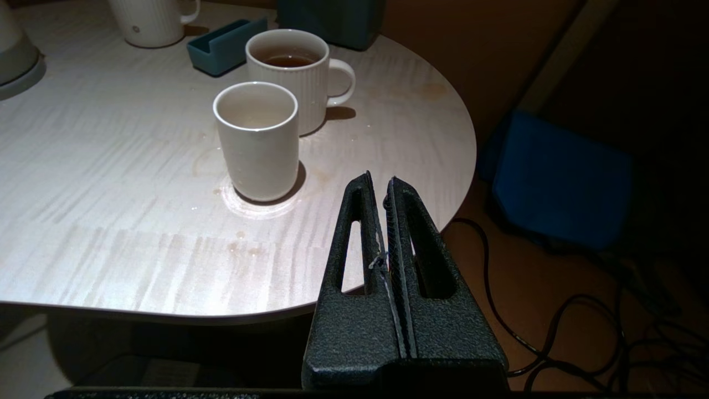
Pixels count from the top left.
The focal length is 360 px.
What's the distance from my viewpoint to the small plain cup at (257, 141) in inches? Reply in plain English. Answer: The photo places the small plain cup at (257, 141) at a depth of 12.0 inches.
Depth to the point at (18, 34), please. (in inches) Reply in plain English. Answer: Along the camera's viewing axis, the point at (18, 34) is 17.8 inches out.
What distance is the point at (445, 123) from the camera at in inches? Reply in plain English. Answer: The estimated depth of the point at (445, 123) from the camera is 19.6 inches.
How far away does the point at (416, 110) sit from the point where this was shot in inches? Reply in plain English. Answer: From where the picture was taken, the point at (416, 110) is about 20.2 inches away.
